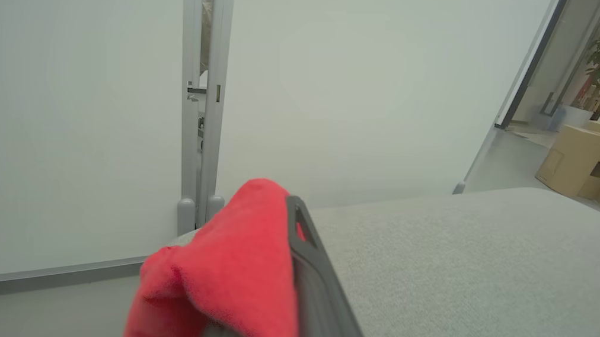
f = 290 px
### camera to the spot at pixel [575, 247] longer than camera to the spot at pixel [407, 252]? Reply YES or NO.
YES

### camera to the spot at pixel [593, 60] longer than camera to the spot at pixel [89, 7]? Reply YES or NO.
YES

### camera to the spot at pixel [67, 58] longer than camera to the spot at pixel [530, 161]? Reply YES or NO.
NO

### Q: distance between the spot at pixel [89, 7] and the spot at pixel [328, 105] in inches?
20.4

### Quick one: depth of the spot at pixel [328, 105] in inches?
29.6

